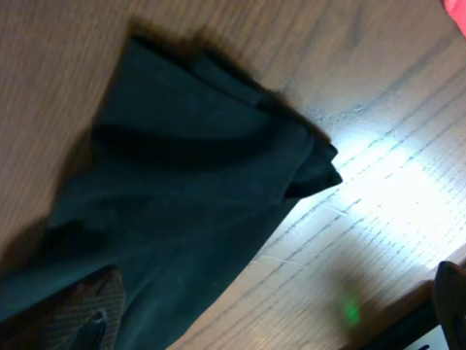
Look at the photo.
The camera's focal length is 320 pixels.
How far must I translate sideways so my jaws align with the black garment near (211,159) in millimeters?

left 43 millimeters

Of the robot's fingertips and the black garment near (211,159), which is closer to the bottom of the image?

the robot's fingertips

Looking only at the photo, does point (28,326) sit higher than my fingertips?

no

